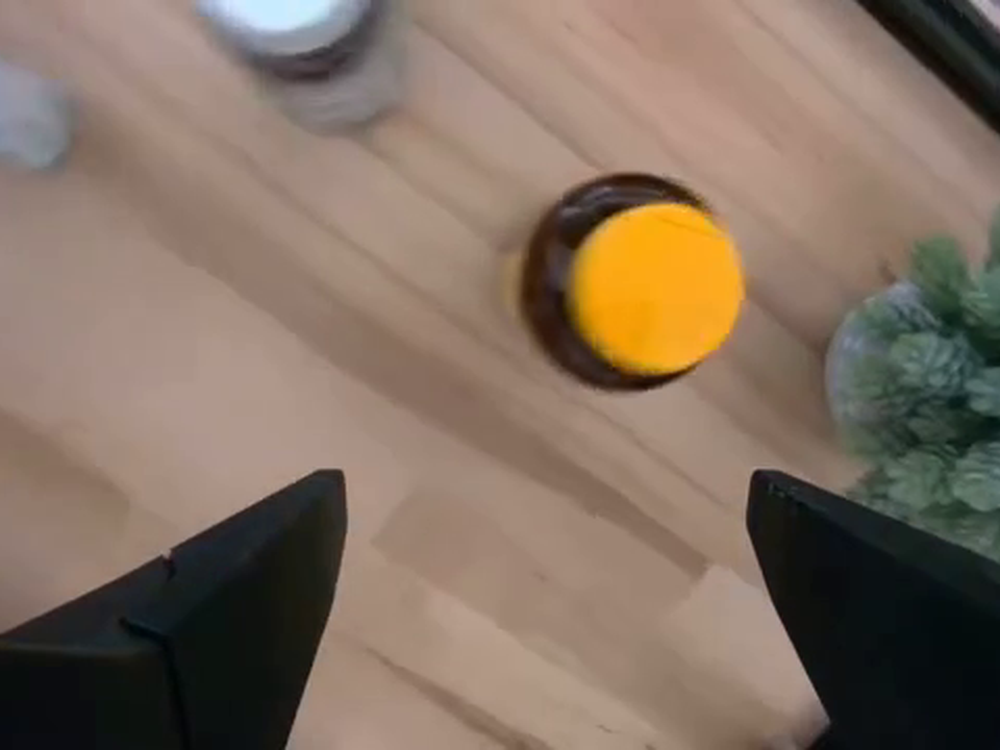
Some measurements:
1. Would the yellow cap make it through a 1.3 inches-wide passage?
No.
2. how far between the white pot at (851, 382) and the yellow cap at (640, 286)
A rough figure will do.
5 inches.
